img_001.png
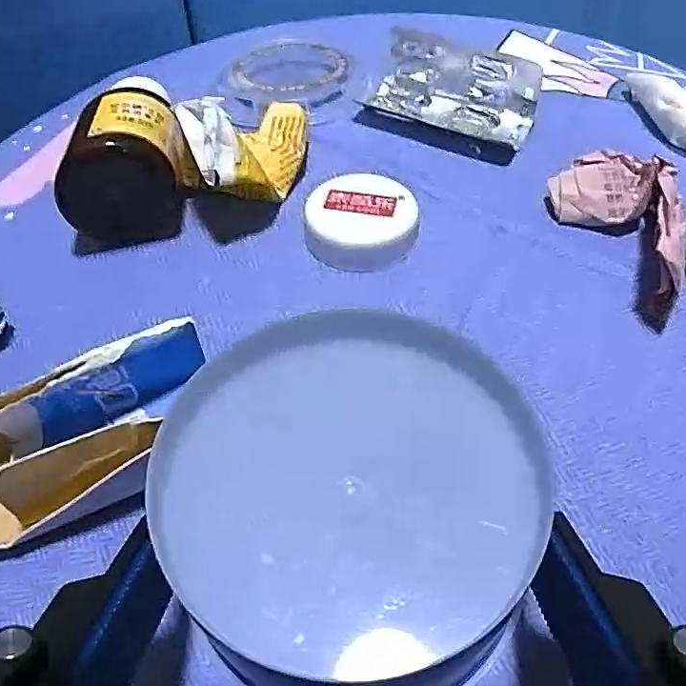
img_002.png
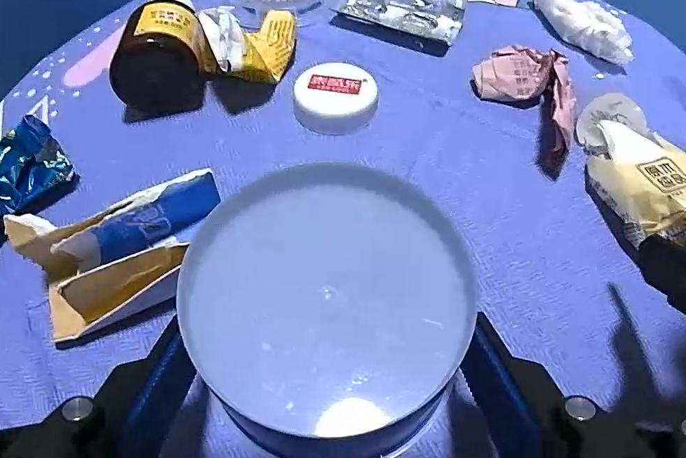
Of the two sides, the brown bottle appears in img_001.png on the left.
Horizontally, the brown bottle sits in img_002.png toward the left.
